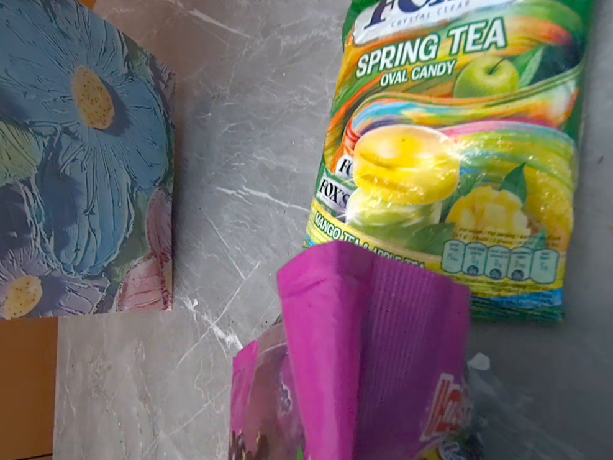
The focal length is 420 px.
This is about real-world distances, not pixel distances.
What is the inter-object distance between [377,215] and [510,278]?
62 millimetres

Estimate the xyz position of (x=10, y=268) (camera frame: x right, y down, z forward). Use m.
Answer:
(-0.183, 0.024, 0.278)

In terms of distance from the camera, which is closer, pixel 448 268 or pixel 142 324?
pixel 448 268

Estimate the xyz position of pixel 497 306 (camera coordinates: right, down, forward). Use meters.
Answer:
(0.073, 0.027, 0.152)

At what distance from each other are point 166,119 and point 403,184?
27.3 cm

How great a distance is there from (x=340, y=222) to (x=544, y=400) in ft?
0.367

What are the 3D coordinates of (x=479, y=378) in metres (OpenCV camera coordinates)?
(0.075, 0.060, 0.169)

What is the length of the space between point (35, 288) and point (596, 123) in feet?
1.074

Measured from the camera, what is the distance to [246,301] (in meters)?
0.303

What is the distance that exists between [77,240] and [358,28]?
23.2 centimetres

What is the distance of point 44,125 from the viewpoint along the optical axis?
0.972 ft

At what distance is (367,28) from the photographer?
0.213 meters

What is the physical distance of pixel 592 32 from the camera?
161mm

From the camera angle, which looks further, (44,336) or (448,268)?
(44,336)

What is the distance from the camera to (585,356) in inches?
5.58

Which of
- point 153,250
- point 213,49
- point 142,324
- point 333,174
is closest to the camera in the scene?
point 333,174

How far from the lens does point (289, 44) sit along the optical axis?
12.26 inches

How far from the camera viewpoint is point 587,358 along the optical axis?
0.141 m

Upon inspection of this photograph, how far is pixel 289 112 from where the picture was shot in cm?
29.9

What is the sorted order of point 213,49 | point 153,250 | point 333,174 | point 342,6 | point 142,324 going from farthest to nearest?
1. point 142,324
2. point 213,49
3. point 153,250
4. point 342,6
5. point 333,174

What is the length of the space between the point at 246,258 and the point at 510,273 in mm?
201

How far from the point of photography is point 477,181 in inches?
6.28
